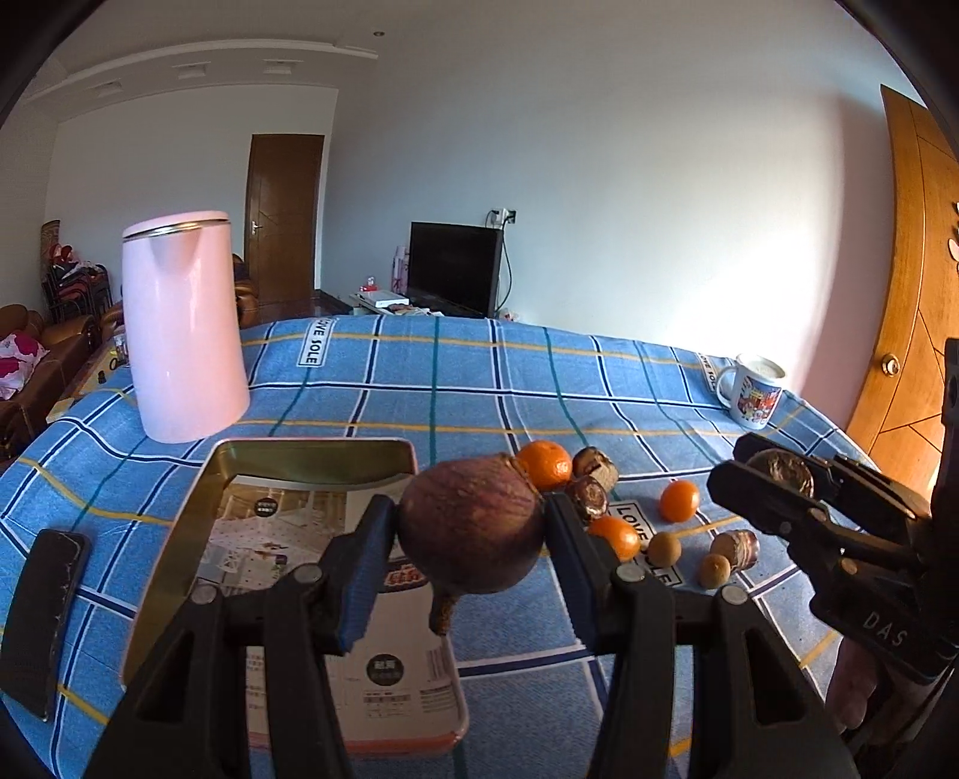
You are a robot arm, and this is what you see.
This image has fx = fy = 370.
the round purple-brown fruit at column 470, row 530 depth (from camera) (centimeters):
10.3
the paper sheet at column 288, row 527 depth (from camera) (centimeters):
22.3
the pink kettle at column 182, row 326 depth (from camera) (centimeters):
24.9
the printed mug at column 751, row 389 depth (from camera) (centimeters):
43.4
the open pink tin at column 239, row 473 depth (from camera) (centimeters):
24.4
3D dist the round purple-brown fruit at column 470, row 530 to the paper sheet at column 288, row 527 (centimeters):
18.0
